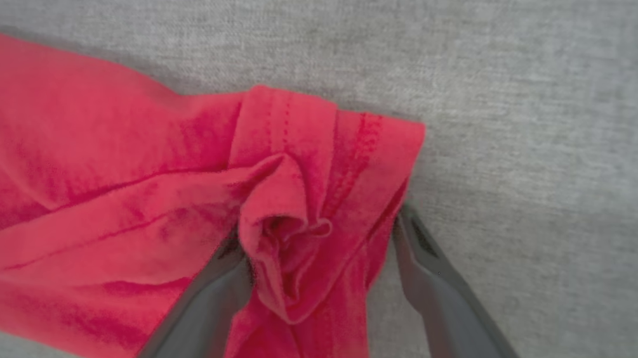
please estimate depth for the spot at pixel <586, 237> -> 3.4 inches.
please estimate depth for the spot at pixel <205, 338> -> 2.6 inches.
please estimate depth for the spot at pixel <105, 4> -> 4.0 inches.
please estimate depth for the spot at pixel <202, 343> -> 2.5 inches.
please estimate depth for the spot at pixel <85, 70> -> 3.8 inches.
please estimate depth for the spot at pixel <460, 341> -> 2.5 inches.
